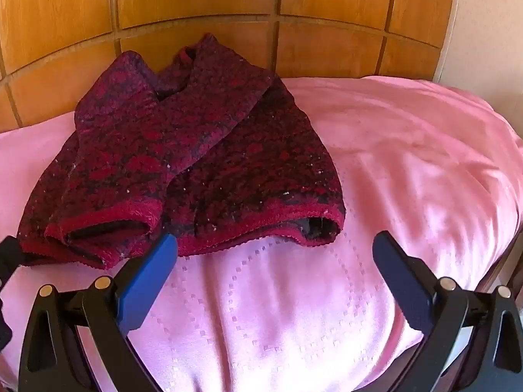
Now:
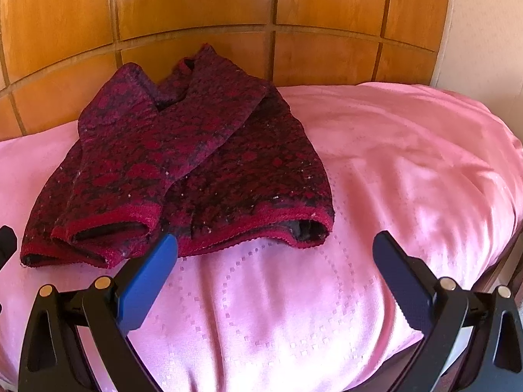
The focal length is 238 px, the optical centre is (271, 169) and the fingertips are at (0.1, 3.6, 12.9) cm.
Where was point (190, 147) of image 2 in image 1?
[192, 138]
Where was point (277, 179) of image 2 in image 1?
[285, 174]
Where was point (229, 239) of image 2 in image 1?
[236, 237]
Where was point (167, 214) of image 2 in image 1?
[169, 210]
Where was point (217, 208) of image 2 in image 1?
[222, 204]
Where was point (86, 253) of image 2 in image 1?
[81, 253]
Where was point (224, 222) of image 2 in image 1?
[230, 220]
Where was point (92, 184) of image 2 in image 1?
[88, 178]
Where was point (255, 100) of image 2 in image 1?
[260, 90]
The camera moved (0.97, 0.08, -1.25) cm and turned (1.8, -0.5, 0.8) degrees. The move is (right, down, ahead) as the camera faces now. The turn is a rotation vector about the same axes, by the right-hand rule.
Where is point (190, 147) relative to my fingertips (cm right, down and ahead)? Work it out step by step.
Same point in image 1: (192, 138)
Lens distortion: small
Without the rotation = (192, 138) rotated by (-1.8, 0.5, -0.8) degrees = (194, 147)
Parallax in x = 194 - 190 = 4 px, too small to triangulate
Depth ≈ 24.3 cm
Right of the camera ≈ -8.7 cm
Down from the camera ≈ -2.4 cm
Offset = (right, down, depth) - fingertips = (-8.7, -2.4, 24.3) - (0.1, 3.6, 12.9) = (-8.8, -6.0, 11.4) cm
Is that point where the fingertips would close? no
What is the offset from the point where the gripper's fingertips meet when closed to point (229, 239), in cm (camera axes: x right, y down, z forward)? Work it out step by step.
Same point in image 1: (236, 237)
Lens distortion: small
Without the rotation = (236, 237) rotated by (-1.8, 0.5, -0.8) degrees = (239, 246)
Parallax in x = 239 - 229 = 10 px
Pixels from centre = 239 - 271 = -32 px
Depth = (focal length * move right - pixels from centre * move ahead) / parallax = (238 * 0.97 - (-32) * (-1.25)) / 10 = (230.86 - 40) / 10 = 190.86 / 10 = 19.1 cm
Right of the camera ≈ -3.5 cm
Down from the camera ≈ 5.9 cm
Offset = (right, down, depth) - fingertips = (-3.5, 5.9, 19.1) - (0.1, 3.6, 12.9) = (-3.6, 2.3, 6.2) cm
Is that point where the fingertips would close? no
